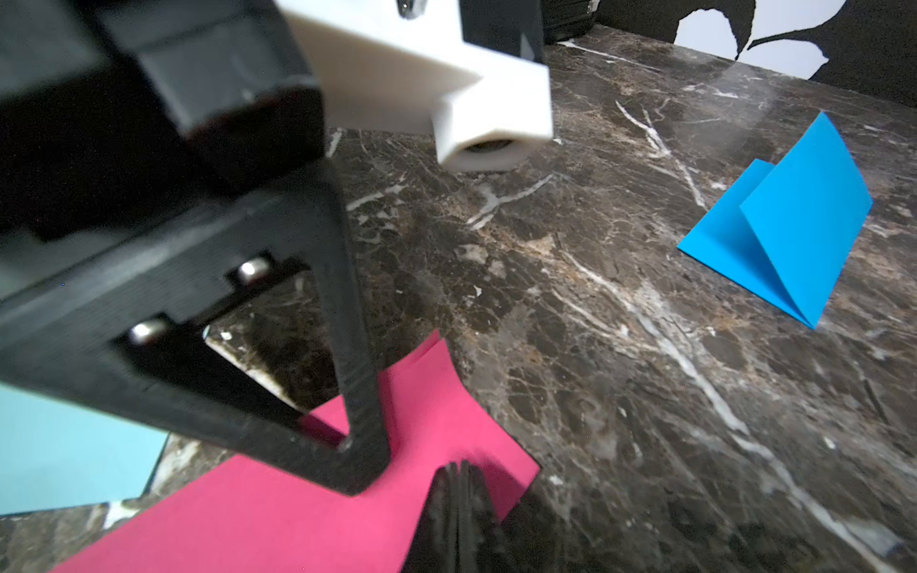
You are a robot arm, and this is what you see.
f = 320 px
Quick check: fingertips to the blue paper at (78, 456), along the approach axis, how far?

roughly 7 mm

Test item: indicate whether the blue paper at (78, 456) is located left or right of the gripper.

left

